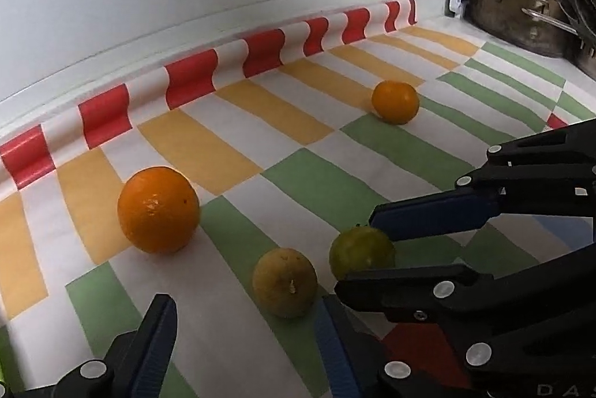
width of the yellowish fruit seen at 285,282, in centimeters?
2.7 cm
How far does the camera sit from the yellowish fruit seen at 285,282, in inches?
5.2 in
